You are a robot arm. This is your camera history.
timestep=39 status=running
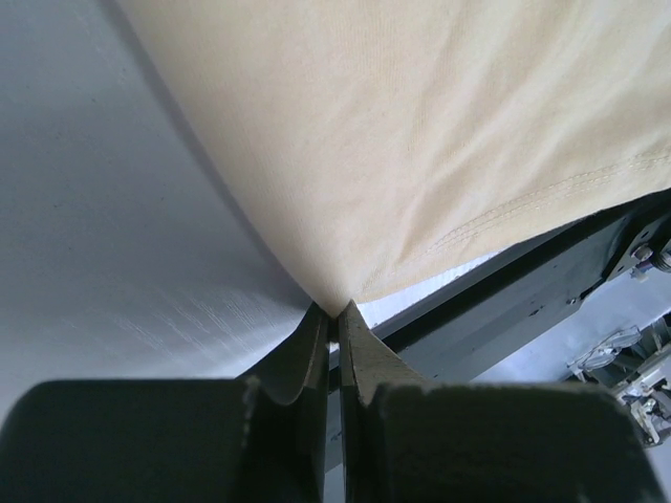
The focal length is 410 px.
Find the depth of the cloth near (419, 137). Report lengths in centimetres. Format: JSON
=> {"value_cm": 11.0}
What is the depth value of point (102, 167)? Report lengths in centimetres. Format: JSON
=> {"value_cm": 7.3}
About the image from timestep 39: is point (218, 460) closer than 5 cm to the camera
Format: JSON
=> {"value": true}
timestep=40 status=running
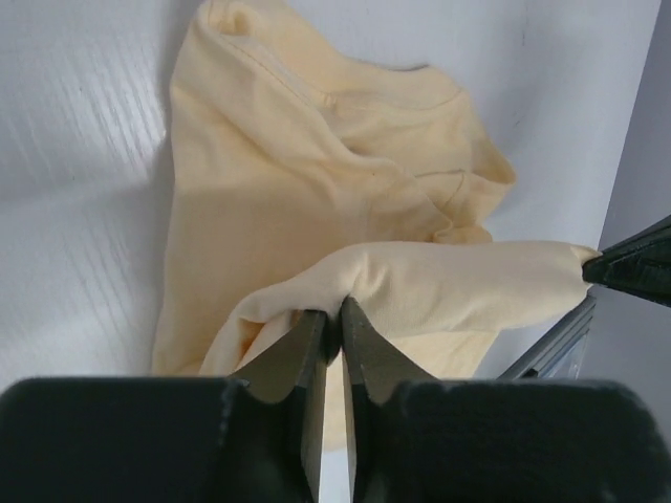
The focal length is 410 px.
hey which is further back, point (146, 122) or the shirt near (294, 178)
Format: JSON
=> {"value": "shirt near (294, 178)"}
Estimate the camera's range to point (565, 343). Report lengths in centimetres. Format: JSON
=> {"value_cm": 70.1}
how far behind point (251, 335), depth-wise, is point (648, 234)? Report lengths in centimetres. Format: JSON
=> {"value_cm": 12.8}
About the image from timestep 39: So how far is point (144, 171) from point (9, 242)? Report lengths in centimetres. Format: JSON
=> {"value_cm": 2.7}
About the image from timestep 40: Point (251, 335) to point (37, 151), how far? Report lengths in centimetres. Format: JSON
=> {"value_cm": 10.8}
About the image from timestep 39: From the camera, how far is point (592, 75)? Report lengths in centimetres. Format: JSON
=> {"value_cm": 12.4}
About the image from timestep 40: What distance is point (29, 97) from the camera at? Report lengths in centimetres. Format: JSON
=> {"value_cm": 14.8}
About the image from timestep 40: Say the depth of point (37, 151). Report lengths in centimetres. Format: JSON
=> {"value_cm": 15.4}
